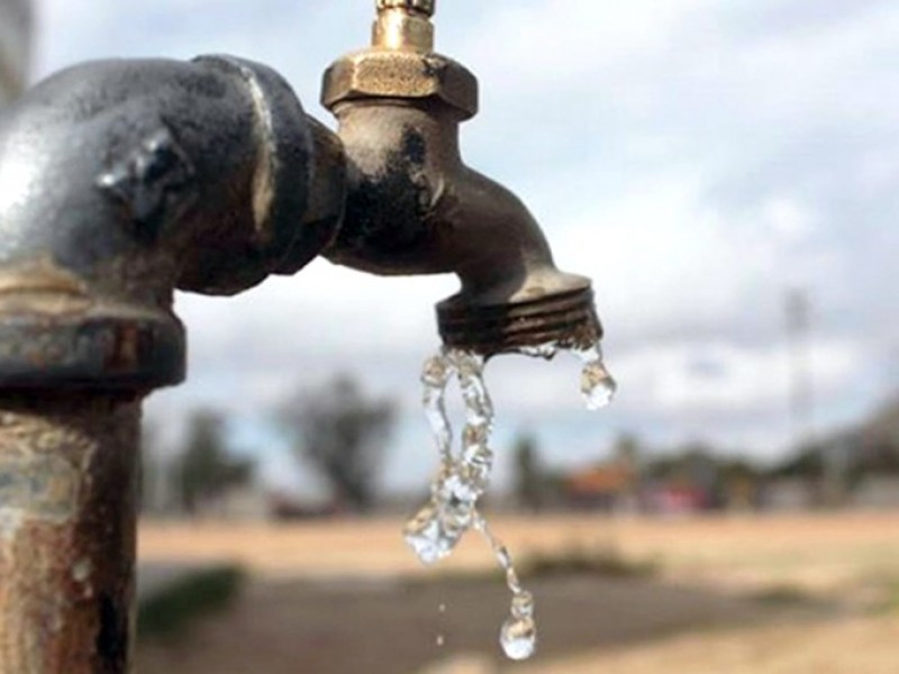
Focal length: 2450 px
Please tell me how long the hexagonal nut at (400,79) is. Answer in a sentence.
Physically, the hexagonal nut at (400,79) is about 2.6 cm in length.
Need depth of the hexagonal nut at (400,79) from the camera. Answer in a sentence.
The range from the camera to the hexagonal nut at (400,79) is 41.3 cm.
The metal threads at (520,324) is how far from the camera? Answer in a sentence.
The distance from the camera to the metal threads at (520,324) is 41.0 cm.
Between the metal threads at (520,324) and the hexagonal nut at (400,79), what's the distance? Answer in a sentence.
Between the metal threads at (520,324) and the hexagonal nut at (400,79), the distance is 4.6 cm.
